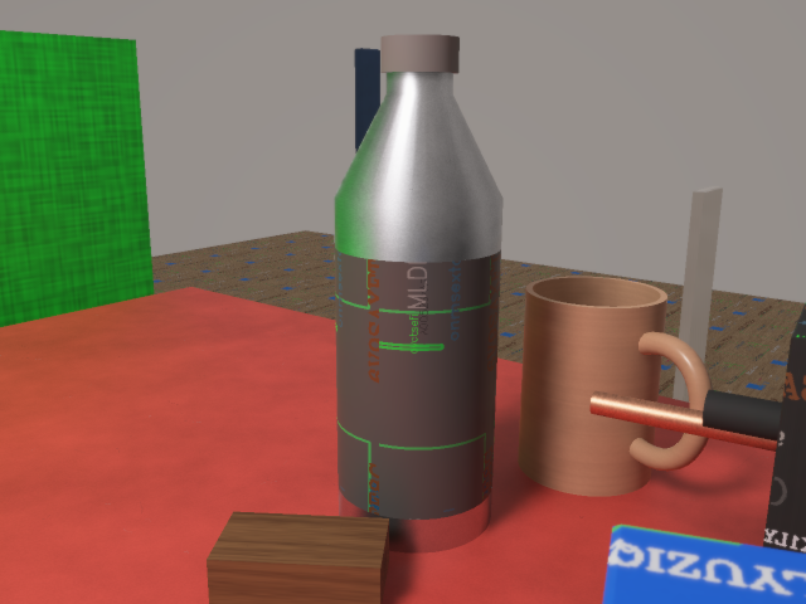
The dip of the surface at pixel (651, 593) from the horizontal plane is 0 degrees.
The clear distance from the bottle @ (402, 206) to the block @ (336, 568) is 0.6 centimeters.
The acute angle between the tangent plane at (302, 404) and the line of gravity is 90 degrees.
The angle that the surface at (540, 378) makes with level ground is 90 degrees.
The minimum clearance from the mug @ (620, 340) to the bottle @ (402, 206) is 3.1 centimeters.
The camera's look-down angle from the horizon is 14 degrees.
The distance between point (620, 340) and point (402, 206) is 12.5 centimeters.
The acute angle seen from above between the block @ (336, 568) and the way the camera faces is 86 degrees.
